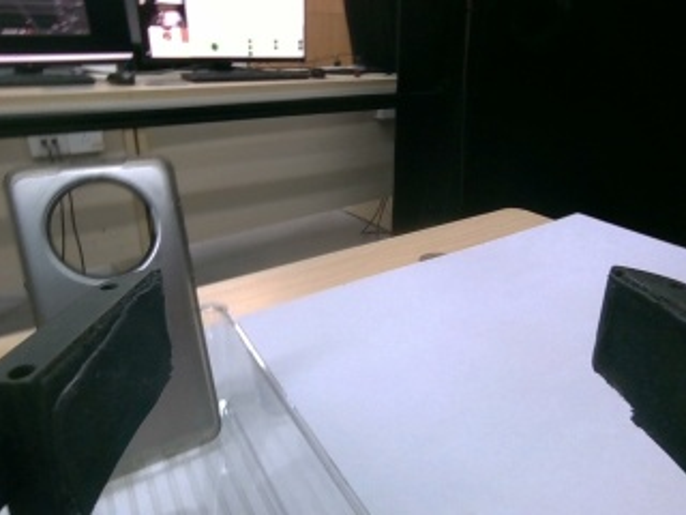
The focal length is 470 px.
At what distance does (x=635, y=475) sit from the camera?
26.2 centimetres

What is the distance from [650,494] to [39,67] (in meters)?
1.75

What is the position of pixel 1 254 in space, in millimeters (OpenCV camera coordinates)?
(-911, -9, 1212)

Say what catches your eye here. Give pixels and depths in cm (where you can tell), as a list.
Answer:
- tray (277, 440): 22.2 cm
- metal plate (106, 267)

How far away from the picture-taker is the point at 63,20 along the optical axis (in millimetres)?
1398

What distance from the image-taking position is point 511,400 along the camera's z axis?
314mm

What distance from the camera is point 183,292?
0.841 feet

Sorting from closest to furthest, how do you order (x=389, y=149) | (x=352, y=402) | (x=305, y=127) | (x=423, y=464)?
1. (x=423, y=464)
2. (x=352, y=402)
3. (x=305, y=127)
4. (x=389, y=149)

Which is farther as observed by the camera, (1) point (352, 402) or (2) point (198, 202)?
(2) point (198, 202)

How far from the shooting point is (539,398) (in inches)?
12.47

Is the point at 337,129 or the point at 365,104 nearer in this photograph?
the point at 365,104

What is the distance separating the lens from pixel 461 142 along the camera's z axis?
5.164 ft

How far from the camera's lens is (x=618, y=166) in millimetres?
1295

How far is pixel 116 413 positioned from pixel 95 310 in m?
0.02

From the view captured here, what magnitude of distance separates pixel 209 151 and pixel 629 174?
1.26 metres

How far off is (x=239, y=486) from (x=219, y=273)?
1.70 meters

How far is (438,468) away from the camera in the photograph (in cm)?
26.1

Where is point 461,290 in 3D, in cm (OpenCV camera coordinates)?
(11.4, 3.2, 44.9)
